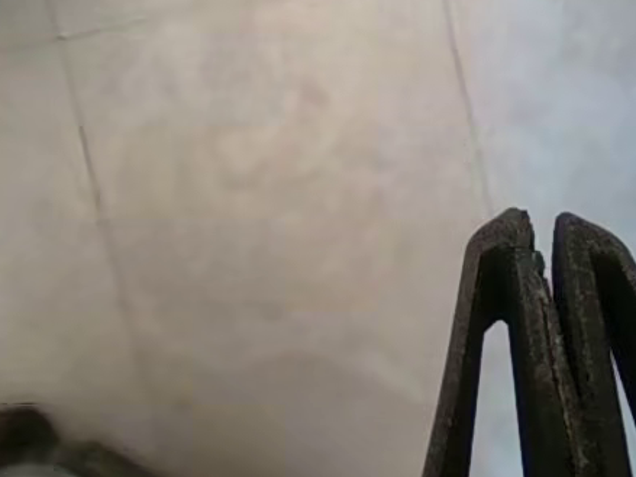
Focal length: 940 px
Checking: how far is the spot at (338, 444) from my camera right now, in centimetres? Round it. 77 cm.
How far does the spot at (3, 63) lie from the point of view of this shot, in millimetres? 782 mm from the camera.
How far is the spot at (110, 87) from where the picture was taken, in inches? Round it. Roughly 30 in.
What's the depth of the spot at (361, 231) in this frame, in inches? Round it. The camera is 30 in from the spot at (361, 231).
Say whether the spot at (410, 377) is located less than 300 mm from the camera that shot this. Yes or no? no
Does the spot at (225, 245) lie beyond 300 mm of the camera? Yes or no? yes
